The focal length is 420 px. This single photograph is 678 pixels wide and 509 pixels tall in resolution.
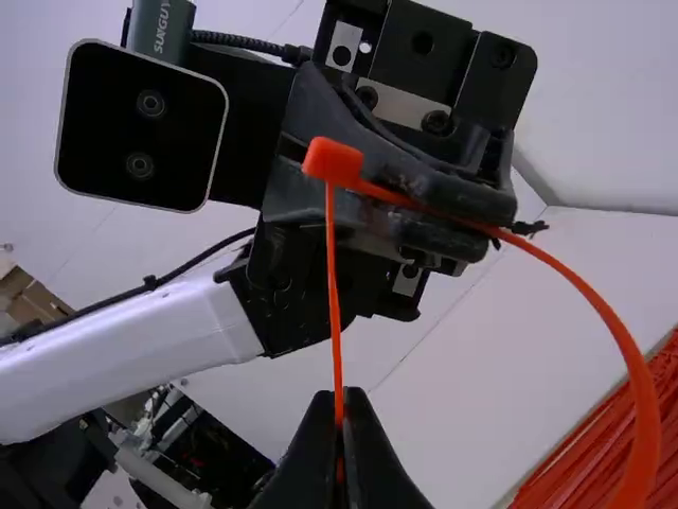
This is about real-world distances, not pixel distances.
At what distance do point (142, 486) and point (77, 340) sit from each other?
1.040m

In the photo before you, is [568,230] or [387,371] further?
[387,371]

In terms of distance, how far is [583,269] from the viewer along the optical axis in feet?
2.085

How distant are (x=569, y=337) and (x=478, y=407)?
15.9cm

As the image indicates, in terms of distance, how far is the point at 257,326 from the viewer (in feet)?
0.740

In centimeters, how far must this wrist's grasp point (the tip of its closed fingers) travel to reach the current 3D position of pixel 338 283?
6.4

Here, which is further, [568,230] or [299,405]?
[299,405]

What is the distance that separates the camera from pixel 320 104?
9.9 cm

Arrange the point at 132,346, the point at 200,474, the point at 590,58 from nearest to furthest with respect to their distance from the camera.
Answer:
the point at 132,346, the point at 590,58, the point at 200,474

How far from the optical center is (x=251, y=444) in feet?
2.789

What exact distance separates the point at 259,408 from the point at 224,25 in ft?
2.351

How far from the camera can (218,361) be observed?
0.775 ft

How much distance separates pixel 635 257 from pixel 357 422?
25.45 inches

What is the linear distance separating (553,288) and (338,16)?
636mm

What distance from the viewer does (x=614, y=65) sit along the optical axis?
1.594ft

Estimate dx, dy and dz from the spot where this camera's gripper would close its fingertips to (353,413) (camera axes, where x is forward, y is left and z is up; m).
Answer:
(-0.017, -0.002, 0.006)

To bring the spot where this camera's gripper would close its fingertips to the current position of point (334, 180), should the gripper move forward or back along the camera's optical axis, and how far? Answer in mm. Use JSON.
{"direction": "back", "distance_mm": 28}

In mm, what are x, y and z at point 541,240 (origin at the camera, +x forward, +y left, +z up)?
(781, -380, 36)

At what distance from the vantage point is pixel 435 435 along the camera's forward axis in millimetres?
621

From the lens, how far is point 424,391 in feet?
2.364

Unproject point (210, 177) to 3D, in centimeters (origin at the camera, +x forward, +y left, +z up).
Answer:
(13.1, 4.1, 2.6)

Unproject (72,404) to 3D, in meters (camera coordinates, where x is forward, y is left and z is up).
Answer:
(0.250, 0.163, -0.088)

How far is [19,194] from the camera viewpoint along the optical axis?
0.717 metres

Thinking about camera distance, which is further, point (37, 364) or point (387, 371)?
point (387, 371)

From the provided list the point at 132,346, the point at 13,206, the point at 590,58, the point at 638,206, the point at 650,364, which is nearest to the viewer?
the point at 132,346

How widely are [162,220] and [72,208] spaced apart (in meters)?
0.155

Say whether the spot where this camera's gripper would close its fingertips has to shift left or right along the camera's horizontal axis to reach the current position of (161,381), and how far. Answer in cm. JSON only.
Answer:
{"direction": "left", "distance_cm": 10.7}
